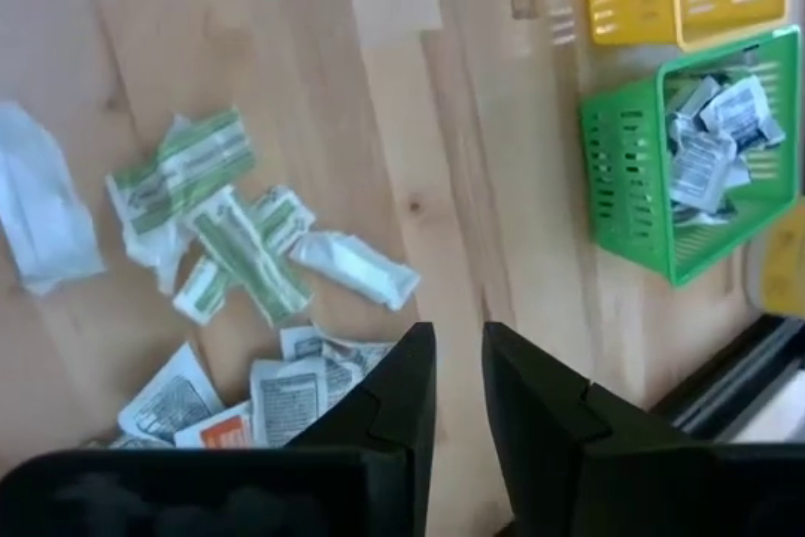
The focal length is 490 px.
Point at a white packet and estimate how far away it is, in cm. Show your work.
Location: (43, 215)
Edge pixels: (2, 102), (67, 280)
Span in the image = √((67 - 2)² + (280 - 102)²) = 189 px
Real span ≈ 5.4 cm
Distance = focal length · real span / span in the image = 490 · 5.4 / 189 = 14.0 cm
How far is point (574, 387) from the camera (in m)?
0.073
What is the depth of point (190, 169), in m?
0.164
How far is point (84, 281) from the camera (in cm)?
15.5
